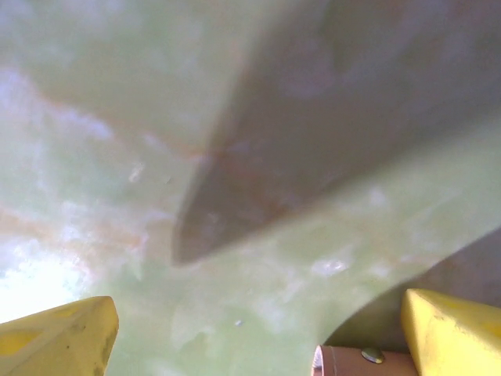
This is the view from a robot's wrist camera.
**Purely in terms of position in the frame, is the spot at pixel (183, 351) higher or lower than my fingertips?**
lower

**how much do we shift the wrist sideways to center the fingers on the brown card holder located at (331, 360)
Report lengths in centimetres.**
2 centimetres right

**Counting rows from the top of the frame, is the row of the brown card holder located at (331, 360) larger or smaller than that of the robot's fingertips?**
larger

